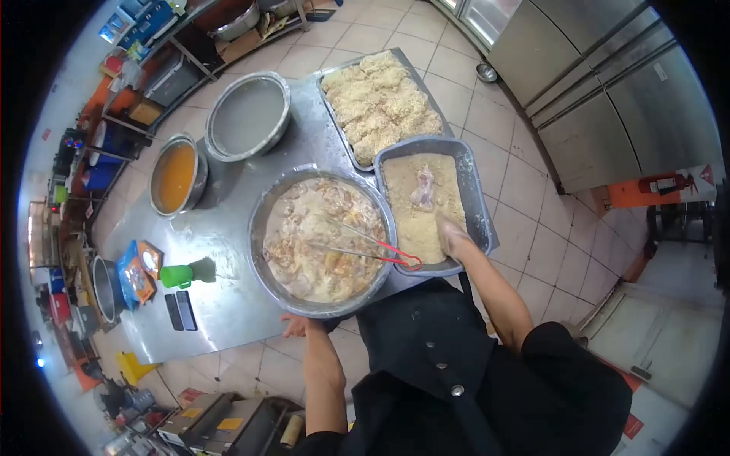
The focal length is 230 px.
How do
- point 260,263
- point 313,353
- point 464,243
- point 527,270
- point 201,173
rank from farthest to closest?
point 527,270, point 201,173, point 260,263, point 464,243, point 313,353

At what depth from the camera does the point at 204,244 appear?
69.9cm

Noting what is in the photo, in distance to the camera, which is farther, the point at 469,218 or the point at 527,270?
the point at 527,270

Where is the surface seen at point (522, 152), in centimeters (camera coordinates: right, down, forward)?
(120.9, -70.9, 157.6)

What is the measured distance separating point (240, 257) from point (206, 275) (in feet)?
0.638

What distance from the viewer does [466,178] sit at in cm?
59.7

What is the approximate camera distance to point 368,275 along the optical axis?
0.591 m

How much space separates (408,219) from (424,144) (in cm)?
20.4

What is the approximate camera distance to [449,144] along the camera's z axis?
1.857 feet

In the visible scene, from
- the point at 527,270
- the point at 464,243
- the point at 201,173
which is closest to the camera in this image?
the point at 464,243

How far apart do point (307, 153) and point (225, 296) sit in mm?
579

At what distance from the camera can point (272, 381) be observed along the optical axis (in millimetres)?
1607

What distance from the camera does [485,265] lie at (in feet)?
1.557

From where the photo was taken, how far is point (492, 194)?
153.9 cm

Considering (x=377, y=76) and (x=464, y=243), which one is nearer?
(x=464, y=243)

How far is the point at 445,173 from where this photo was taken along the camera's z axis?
2.104ft

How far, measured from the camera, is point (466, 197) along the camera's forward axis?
2.038ft

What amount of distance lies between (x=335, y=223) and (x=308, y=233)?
79 millimetres

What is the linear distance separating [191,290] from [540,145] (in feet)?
8.309

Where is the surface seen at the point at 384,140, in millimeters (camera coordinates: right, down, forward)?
(19, -255, 578)

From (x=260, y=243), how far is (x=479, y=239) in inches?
23.61

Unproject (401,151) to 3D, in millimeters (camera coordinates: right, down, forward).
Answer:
(64, -221, 572)

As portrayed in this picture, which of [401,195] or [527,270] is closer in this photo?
[401,195]
